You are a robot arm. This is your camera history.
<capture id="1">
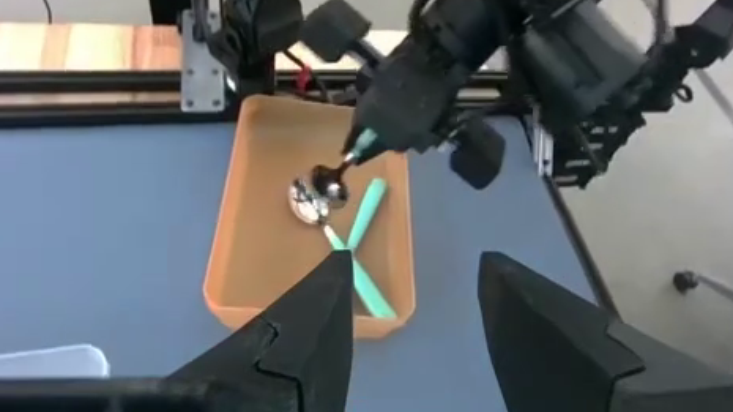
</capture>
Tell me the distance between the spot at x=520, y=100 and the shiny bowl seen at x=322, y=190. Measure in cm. about 32.6 cm
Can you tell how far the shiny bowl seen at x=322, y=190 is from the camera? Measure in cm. about 56.9 cm
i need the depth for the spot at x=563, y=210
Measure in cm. about 63.6 cm
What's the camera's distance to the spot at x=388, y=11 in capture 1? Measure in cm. about 217.7 cm
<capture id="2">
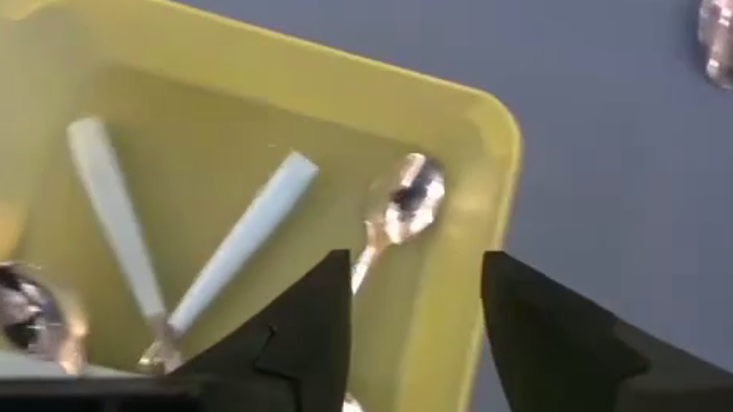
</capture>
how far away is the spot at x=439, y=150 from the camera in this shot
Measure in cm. about 23.0 cm
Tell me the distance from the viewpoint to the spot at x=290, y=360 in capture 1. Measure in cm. about 6.3 cm
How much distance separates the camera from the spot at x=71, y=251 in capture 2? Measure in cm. about 21.4 cm
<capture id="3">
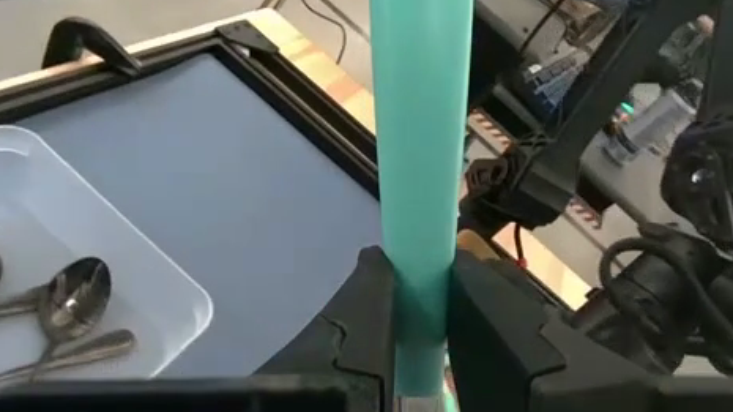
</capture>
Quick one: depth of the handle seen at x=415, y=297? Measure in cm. about 9.6 cm
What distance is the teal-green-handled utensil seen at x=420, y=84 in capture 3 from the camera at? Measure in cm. about 7.9 cm
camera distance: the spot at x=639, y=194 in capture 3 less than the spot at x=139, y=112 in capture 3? no
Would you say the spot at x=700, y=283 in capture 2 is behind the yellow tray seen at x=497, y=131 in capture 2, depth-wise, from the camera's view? yes
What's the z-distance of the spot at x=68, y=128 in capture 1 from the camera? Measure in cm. about 58.5 cm
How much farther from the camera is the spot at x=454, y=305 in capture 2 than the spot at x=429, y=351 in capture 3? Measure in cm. 9.2 cm
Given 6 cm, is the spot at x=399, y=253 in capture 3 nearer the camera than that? no
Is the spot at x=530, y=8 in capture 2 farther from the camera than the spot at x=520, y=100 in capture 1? no
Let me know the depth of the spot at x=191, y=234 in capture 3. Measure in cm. about 43.2 cm
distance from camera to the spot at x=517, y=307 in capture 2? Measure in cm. about 8.6 cm
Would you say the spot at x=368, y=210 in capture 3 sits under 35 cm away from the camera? no
